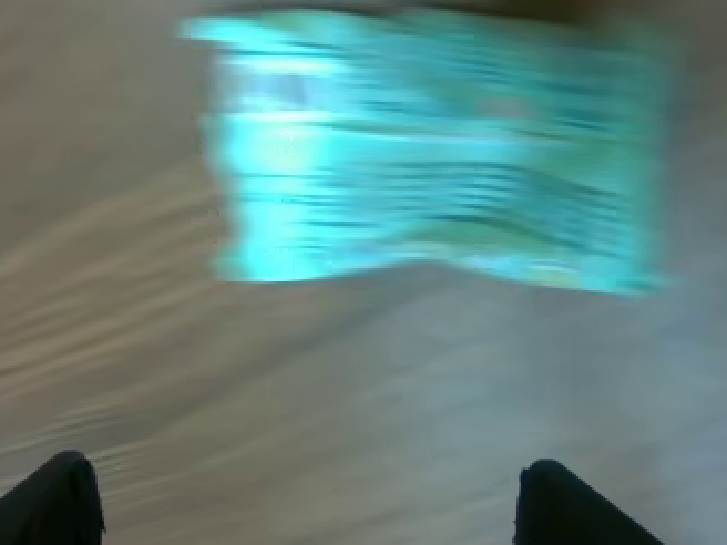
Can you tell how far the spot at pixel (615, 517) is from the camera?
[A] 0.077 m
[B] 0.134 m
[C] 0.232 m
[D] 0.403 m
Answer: [A] 0.077 m
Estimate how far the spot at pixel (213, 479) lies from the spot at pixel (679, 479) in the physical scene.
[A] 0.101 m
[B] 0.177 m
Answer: [B] 0.177 m
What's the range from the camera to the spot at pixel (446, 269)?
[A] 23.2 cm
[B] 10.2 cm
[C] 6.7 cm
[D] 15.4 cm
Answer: [A] 23.2 cm
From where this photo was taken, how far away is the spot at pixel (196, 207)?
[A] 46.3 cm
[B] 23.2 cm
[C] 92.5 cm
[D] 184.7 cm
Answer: [B] 23.2 cm
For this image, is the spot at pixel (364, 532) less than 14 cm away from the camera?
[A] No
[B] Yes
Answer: [A] No
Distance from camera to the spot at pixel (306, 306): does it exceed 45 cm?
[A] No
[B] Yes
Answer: [A] No
